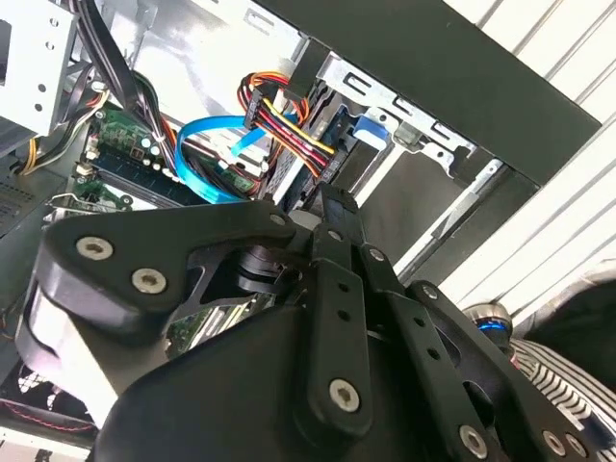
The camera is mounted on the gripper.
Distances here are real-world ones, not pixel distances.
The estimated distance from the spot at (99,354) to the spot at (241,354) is 0.9 inches.
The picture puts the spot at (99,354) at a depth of 2.5 inches.
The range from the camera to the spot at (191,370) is 2.5 inches.
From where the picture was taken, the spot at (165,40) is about 12.1 inches away.
